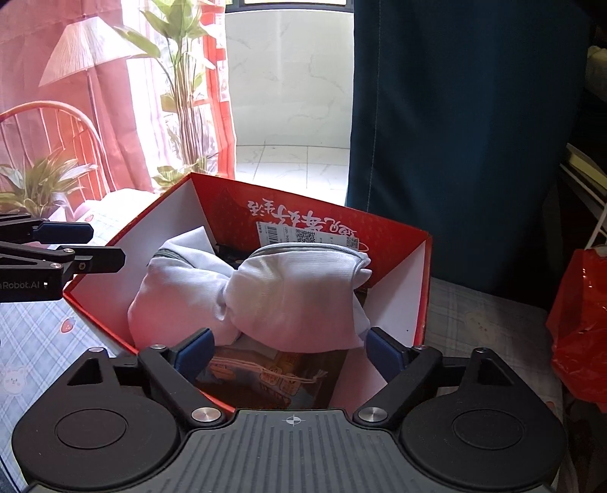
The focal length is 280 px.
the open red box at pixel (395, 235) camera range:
285 millimeters
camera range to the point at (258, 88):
1628 millimeters
